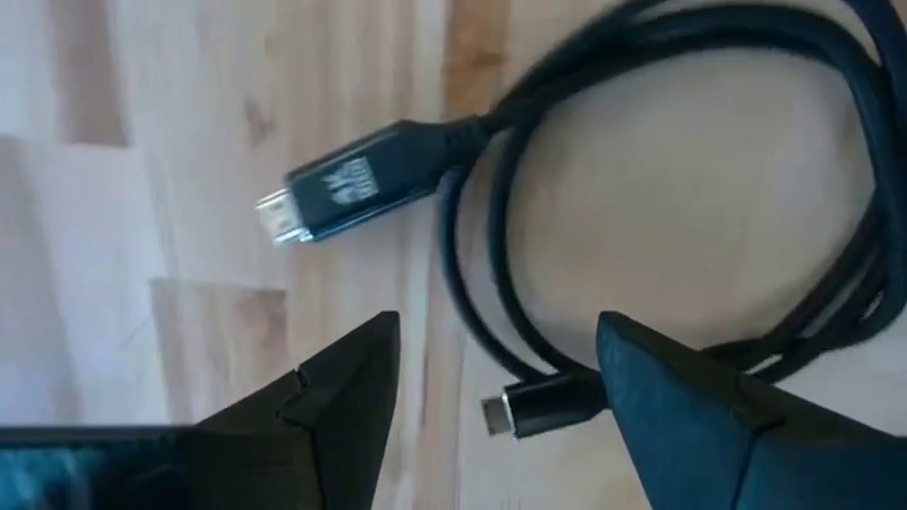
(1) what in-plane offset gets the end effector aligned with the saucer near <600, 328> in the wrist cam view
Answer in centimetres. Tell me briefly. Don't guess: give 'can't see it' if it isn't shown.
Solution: can't see it
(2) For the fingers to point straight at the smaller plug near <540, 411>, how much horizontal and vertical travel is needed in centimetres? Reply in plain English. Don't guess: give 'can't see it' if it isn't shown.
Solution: Needs 1.5 centimeters to the right and 3.4 centimeters down to point at the smaller plug near <540, 411>.
